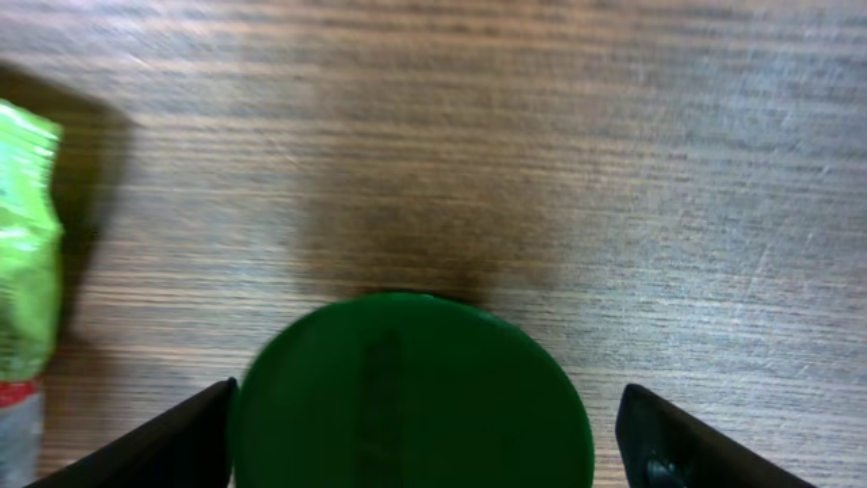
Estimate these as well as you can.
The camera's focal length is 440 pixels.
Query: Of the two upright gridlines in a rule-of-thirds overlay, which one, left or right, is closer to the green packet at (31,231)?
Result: Left.
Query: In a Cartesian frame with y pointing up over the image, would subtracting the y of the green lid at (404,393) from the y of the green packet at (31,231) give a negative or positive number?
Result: Positive.
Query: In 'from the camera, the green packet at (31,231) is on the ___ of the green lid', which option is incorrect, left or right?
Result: Right.
